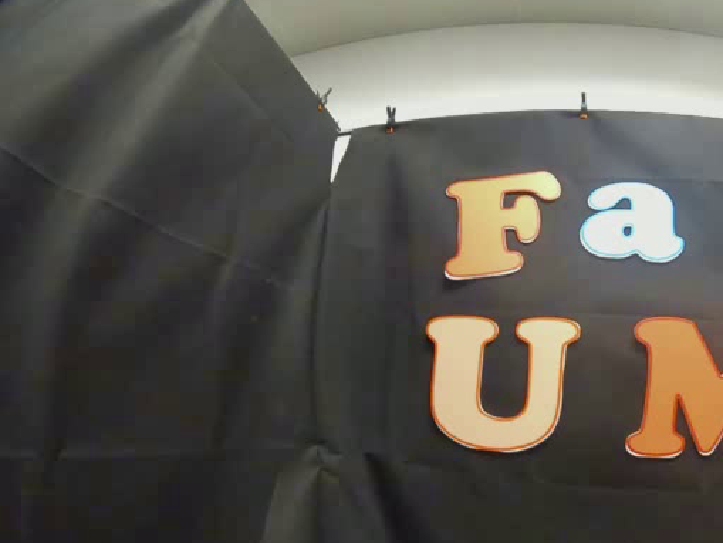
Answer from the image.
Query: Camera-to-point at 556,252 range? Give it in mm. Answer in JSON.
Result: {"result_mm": 910}
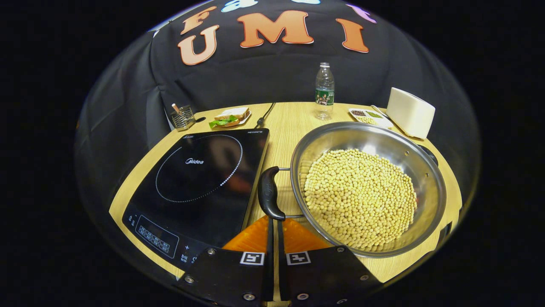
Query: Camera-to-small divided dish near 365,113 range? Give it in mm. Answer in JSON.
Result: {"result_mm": 435}
